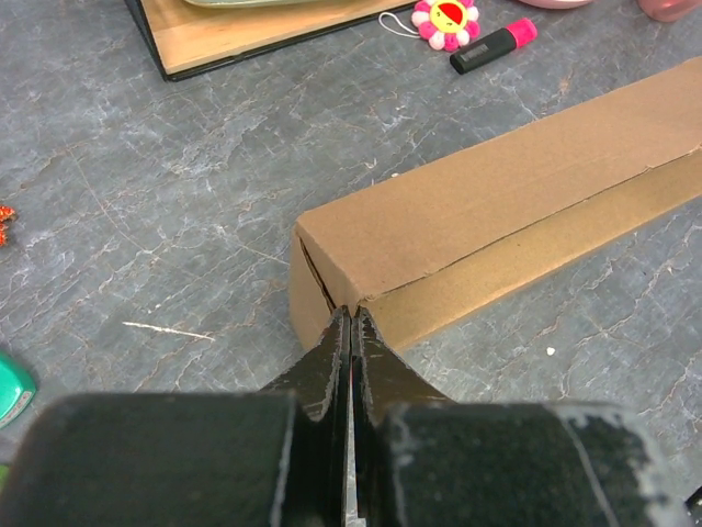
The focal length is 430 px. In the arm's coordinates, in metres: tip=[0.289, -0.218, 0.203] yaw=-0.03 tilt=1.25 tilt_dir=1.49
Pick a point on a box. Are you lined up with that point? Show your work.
Box: pixel (440, 240)
Spot straight below the gripper: (319, 379)
Error right in the image ≈ 0.035 m
Error up in the image ≈ 0.032 m
Image right, in the arm's axes = (cos(yaw), sin(yaw)) = (cos(-0.03), sin(-0.03)) = (1.000, -0.030)
Image up, in the arm's axes = (-sin(yaw), cos(yaw)) = (0.030, 1.000)
Move = error right * image right + error up * image up = 0.035 * (1.000, -0.030) + 0.032 * (0.030, 1.000) = (0.036, 0.031) m
New position = tip + move = (0.289, -0.218) + (0.036, 0.031) = (0.325, -0.187) m
Length of the move = sqrt(0.036^2 + 0.031^2) = 0.048 m
Lined up (within 0.02 m)? 0.048 >= 0.02, so no
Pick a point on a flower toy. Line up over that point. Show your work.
Flower toy: pixel (8, 214)
Spot straight below the gripper: (319, 379)
Error right in the image ≈ -0.240 m
Error up in the image ≈ 0.117 m
Image right, in the arm's axes = (cos(yaw), sin(yaw)) = (cos(-0.03), sin(-0.03)) = (1.000, -0.030)
Image up, in the arm's axes = (-sin(yaw), cos(yaw)) = (0.030, 1.000)
Move = error right * image right + error up * image up = -0.240 * (1.000, -0.030) + 0.117 * (0.030, 1.000) = (-0.236, 0.124) m
New position = tip + move = (0.289, -0.218) + (-0.236, 0.124) = (0.053, -0.094) m
Length of the move = sqrt((-0.236)^2 + 0.124^2) = 0.267 m
Lined up before the move (within 0.02 m)? 0.267 >= 0.02, so no
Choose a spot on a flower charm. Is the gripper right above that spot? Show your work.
Flower charm: pixel (446, 22)
Spot straight below the gripper: (319, 379)
Error right in the image ≈ 0.120 m
Error up in the image ≈ 0.355 m
Image right, in the arm's axes = (cos(yaw), sin(yaw)) = (cos(-0.03), sin(-0.03)) = (1.000, -0.030)
Image up, in the arm's axes = (-sin(yaw), cos(yaw)) = (0.030, 1.000)
Move = error right * image right + error up * image up = 0.120 * (1.000, -0.030) + 0.355 * (0.030, 1.000) = (0.131, 0.351) m
New position = tip + move = (0.289, -0.218) + (0.131, 0.351) = (0.420, 0.133) m
Length of the move = sqrt(0.131^2 + 0.351^2) = 0.375 m
Lined up (within 0.02 m)? 0.375 >= 0.02, so no
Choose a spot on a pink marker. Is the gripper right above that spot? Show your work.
Pink marker: pixel (512, 37)
Spot straight below the gripper: (319, 379)
Error right in the image ≈ 0.193 m
Error up in the image ≈ 0.347 m
Image right, in the arm's axes = (cos(yaw), sin(yaw)) = (cos(-0.03), sin(-0.03)) = (1.000, -0.030)
Image up, in the arm's axes = (-sin(yaw), cos(yaw)) = (0.030, 1.000)
Move = error right * image right + error up * image up = 0.193 * (1.000, -0.030) + 0.347 * (0.030, 1.000) = (0.203, 0.341) m
New position = tip + move = (0.289, -0.218) + (0.203, 0.341) = (0.492, 0.123) m
Length of the move = sqrt(0.203^2 + 0.341^2) = 0.397 m
Lined up (within 0.02 m)? 0.397 >= 0.02, so no
